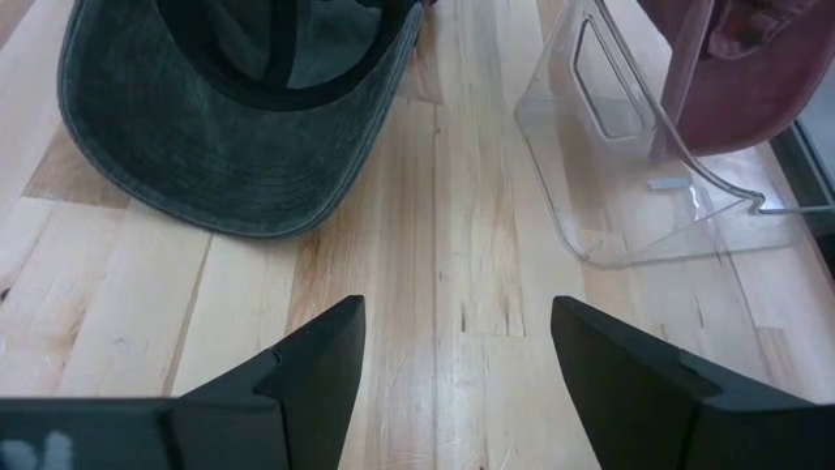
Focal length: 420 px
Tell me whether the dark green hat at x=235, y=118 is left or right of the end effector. left
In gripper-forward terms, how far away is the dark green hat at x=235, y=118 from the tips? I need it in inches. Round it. roughly 6 in
